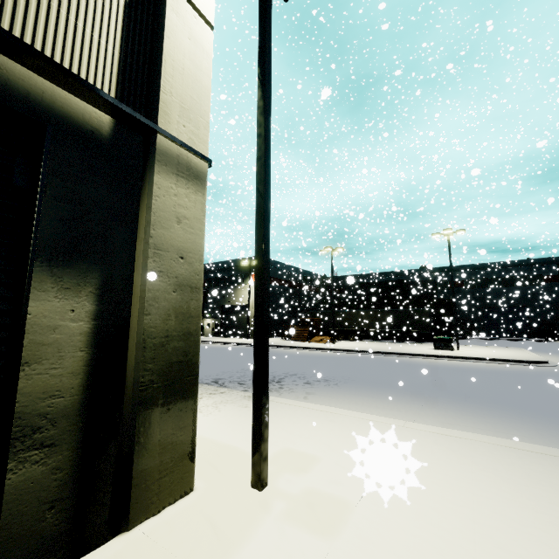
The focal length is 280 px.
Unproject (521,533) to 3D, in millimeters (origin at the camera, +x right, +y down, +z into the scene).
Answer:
(2691, 2817, 3104)

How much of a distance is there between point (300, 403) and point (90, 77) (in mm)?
7963

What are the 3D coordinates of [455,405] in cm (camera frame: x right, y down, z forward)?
(548, 393, 870)

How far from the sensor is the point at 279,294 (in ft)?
134

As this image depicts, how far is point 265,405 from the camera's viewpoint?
4.07 metres

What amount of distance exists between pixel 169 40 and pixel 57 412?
5.03 meters

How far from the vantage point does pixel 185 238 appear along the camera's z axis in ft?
13.3

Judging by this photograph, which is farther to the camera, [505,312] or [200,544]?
[505,312]

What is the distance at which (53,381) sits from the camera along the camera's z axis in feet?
9.24

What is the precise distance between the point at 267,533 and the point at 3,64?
18.0ft

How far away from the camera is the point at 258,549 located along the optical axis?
9.37 feet

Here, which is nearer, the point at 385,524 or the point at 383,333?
the point at 385,524

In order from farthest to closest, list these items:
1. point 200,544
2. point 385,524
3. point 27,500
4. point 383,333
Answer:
point 383,333 → point 385,524 → point 200,544 → point 27,500

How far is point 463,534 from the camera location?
3086 mm

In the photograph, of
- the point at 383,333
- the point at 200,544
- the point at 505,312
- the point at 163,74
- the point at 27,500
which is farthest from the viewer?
the point at 505,312

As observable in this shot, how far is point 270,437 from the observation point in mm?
5637

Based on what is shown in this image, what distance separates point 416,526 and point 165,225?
4760mm

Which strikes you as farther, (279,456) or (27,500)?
(279,456)

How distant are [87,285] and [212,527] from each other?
10.1ft

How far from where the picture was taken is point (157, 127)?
3.75m

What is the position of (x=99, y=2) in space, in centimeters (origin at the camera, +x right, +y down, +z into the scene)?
(-225, -346, 349)

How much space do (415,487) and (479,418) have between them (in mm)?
5078

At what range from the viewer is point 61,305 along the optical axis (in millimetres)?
2920
